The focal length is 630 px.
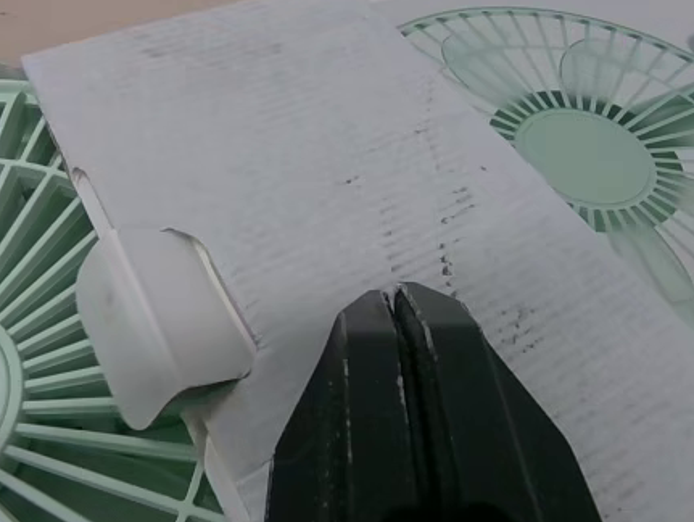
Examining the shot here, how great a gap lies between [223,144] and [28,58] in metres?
0.042

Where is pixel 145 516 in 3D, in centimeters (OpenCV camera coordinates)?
(-2.8, 3.5, 8.7)

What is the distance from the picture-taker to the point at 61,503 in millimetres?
85

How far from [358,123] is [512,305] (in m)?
0.048

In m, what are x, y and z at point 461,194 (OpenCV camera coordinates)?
(0.021, -0.012, 0.119)

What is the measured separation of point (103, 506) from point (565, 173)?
4.13 inches

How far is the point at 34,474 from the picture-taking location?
0.292ft

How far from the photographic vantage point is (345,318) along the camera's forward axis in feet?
0.285

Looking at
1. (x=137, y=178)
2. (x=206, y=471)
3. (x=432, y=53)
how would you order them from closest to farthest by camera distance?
1. (x=206, y=471)
2. (x=137, y=178)
3. (x=432, y=53)

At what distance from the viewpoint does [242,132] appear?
12.1cm

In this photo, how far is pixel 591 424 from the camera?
96 mm

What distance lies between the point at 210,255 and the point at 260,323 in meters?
0.015

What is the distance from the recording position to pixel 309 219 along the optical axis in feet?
0.369

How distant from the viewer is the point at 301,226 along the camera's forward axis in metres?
0.112

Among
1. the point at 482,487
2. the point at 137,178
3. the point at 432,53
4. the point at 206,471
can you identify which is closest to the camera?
the point at 482,487

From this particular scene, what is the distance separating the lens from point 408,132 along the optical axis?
128 mm

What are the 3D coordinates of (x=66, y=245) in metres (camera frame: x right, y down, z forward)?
(-0.049, -0.003, 0.109)

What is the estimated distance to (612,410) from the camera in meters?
0.098

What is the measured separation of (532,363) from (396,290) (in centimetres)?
2.5

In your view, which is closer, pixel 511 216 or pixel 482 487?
pixel 482 487

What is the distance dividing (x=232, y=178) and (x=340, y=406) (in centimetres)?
5.8

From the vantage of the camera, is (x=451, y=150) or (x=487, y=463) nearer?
(x=487, y=463)
